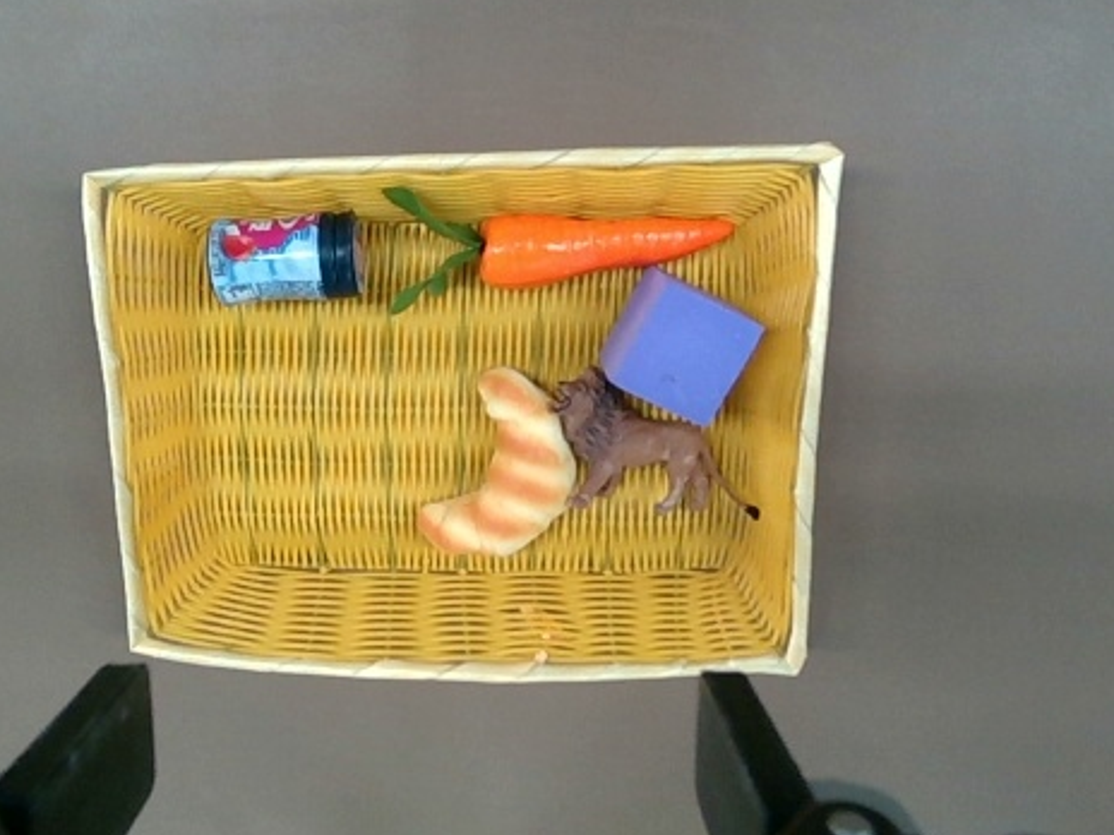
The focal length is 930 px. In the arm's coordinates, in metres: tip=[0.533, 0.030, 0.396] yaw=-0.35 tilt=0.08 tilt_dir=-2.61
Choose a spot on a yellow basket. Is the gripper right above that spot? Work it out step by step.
Yellow basket: pixel (284, 433)
Going straight down, the gripper lands at: (506, 335)
Gap right in the picture ~ -0.136 m
Gap up in the picture ~ -0.059 m
Picture right, in the arm's axes = (cos(yaw), sin(yaw)) = (cos(-0.35), sin(-0.35)) = (0.939, -0.343)
Picture up, in the arm's axes = (-sin(yaw), cos(yaw)) = (0.343, 0.939)
Move = gap right * picture right + gap up * picture up = -0.136 * (0.939, -0.343) + (-0.059) * (0.343, 0.939) = (-0.148, -0.009) m
Target = tip + move = (0.533, 0.030) + (-0.148, -0.009) = (0.385, 0.021) m
Distance to move = sqrt((-0.148)**2 + (-0.009)**2) = 0.148 m
Lined up (within 0.02 m)? 0.148 >= 0.02, so no
